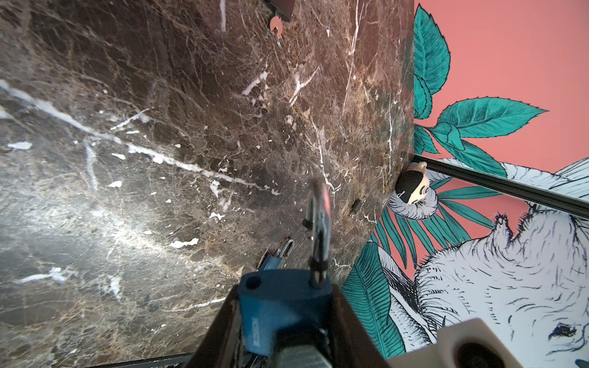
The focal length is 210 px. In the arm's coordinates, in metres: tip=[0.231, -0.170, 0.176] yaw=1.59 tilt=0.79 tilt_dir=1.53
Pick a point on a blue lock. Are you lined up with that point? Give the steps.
Blue lock: at (280, 306)
Going straight down, the gripper lands at: (161, 171)
Offset right in the picture ≈ -0.010 m, after correcting for the viewing angle (in raw pixels, the point is right of the landing spot)
Offset up in the picture ≈ 0.012 m, after correcting for the viewing angle (in raw pixels, the point is below the landing spot)
Picture right, in the arm's axes = (cos(yaw), sin(yaw)) = (cos(1.59), sin(1.59)) = (-0.019, 1.000)
Picture up, in the arm's axes = (-sin(yaw), cos(yaw)) = (-1.000, -0.019)
Move = offset right * picture right + offset up * picture up = -0.010 * (-0.019, 1.000) + 0.012 * (-1.000, -0.019) = (-0.012, -0.010) m
New position = tip + move = (0.231, -0.170) + (-0.012, -0.010) = (0.219, -0.180) m
Distance to move = sqrt((-0.012)^2 + (-0.010)^2) = 0.016 m
Lined up (within 0.02 m)? 0.016 < 0.02, so yes
